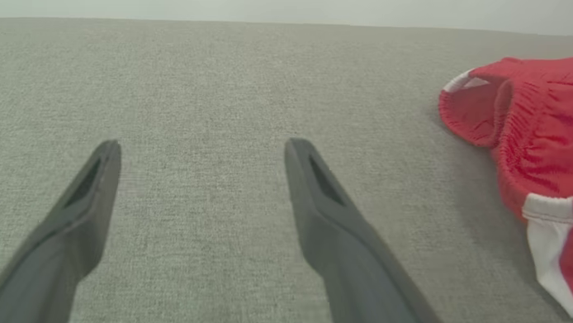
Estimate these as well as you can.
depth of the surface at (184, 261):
7.7 inches.
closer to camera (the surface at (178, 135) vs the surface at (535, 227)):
The surface at (535, 227).
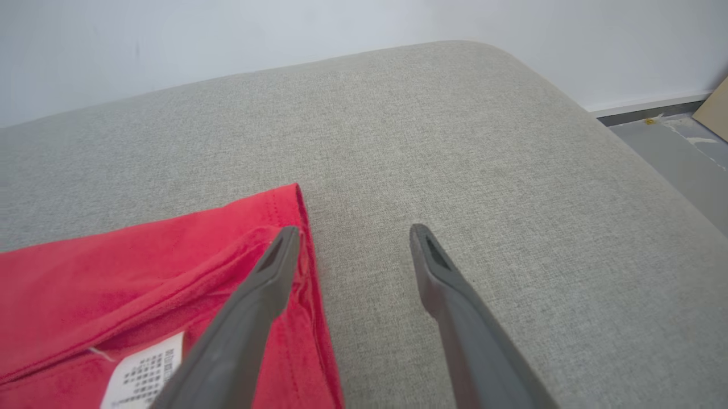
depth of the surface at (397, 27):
17.1 inches.
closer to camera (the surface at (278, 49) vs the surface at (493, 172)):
The surface at (493, 172).
